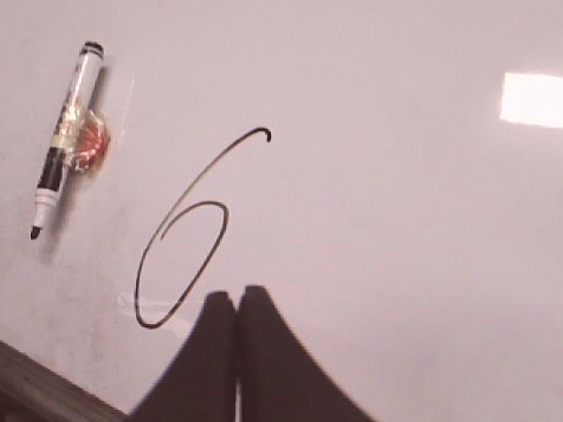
Which is closer to the camera if you compare the spot at pixel [12, 111] and the spot at pixel [548, 253]?
The spot at pixel [548, 253].
What's the distance to the spot at pixel [109, 137] from the camera position?
0.381 m.
What's the z-distance of the spot at pixel [78, 127] from the camera?
0.370 m.
Which is nearer in depth, the spot at pixel [523, 171] or the spot at pixel [399, 4]?
The spot at pixel [523, 171].
how about the spot at pixel [304, 199], is it farther than 0.1 m from the camera
Answer yes or no.
Yes.
how far the spot at pixel [304, 199] from the spot at pixel [12, 111]
0.263 m.
Distance between the spot at pixel [399, 4] and the spot at pixel [109, 137] please
0.201 m.
